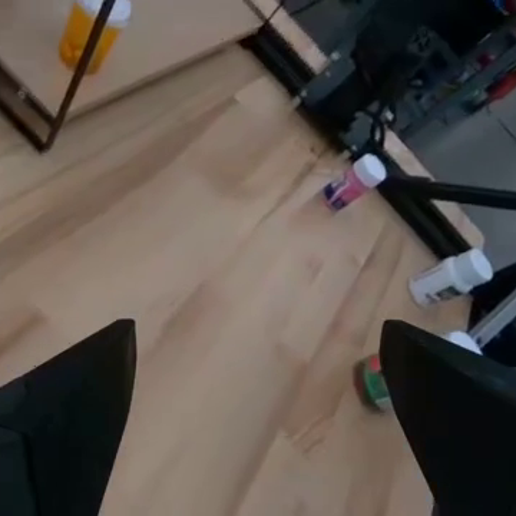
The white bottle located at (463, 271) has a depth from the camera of 58.3cm.
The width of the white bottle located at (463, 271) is 4.6cm.
